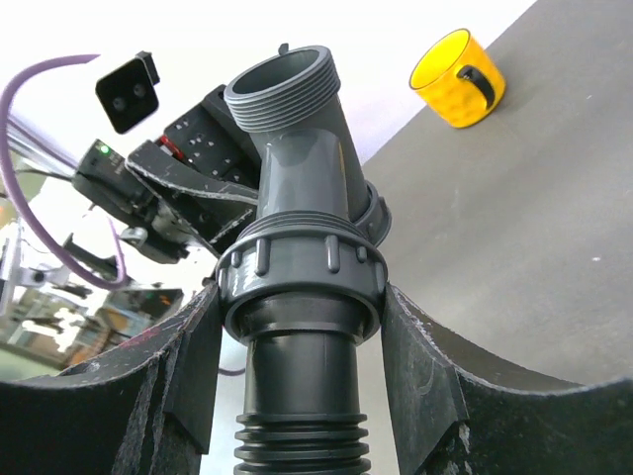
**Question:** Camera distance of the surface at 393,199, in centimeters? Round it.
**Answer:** The surface at 393,199 sits about 55cm away.

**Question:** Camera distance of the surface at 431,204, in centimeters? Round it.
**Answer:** The surface at 431,204 sits about 48cm away.

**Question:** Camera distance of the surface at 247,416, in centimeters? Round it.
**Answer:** The surface at 247,416 sits about 12cm away.

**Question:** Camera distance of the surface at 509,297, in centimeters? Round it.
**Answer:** The surface at 509,297 sits about 33cm away.

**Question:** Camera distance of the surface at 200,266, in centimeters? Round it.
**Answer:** The surface at 200,266 sits about 49cm away.

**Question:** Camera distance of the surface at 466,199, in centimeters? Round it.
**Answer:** The surface at 466,199 sits about 43cm away.

